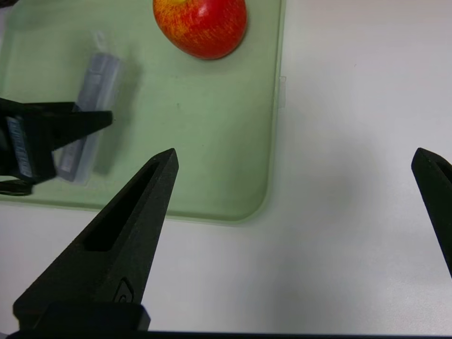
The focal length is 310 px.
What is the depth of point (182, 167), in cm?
30.1
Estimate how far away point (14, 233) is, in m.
0.352
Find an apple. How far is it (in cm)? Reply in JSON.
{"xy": [201, 24], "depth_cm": 25.0}
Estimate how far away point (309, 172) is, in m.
0.266
